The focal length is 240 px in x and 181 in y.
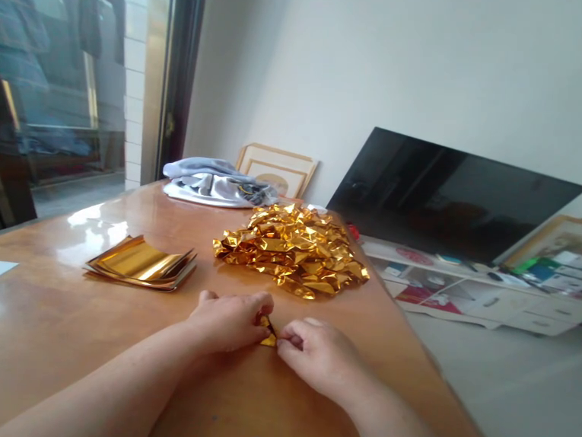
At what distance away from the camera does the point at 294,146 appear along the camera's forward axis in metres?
1.614

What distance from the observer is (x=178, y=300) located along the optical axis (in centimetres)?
34.8

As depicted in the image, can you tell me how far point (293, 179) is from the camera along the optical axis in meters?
1.656

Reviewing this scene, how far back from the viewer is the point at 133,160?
1.370 meters

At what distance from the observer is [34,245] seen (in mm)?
388

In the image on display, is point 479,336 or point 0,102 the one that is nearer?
point 0,102

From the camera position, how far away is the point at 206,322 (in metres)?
0.234

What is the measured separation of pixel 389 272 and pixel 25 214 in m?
1.816

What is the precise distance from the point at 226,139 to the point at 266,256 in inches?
52.96

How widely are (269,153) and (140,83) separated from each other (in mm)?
750

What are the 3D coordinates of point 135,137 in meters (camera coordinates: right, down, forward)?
(-0.835, -0.564, 1.311)

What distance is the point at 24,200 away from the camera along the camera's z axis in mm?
610

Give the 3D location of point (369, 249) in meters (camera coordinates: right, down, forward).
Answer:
(0.524, 0.291, 1.694)

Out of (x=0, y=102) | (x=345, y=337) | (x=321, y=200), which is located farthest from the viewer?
(x=321, y=200)

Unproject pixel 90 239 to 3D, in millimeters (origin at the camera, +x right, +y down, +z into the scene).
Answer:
(-1977, 269, 2166)

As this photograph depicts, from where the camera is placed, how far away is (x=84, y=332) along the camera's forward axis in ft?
0.804

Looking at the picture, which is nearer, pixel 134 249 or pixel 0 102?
pixel 134 249

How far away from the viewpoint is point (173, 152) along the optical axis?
1323mm

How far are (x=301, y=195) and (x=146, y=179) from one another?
3.110 ft

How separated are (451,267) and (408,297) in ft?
1.313

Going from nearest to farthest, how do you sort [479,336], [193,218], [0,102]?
[0,102] < [193,218] < [479,336]

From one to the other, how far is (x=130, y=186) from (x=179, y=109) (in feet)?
2.105

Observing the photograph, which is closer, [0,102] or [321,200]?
[0,102]
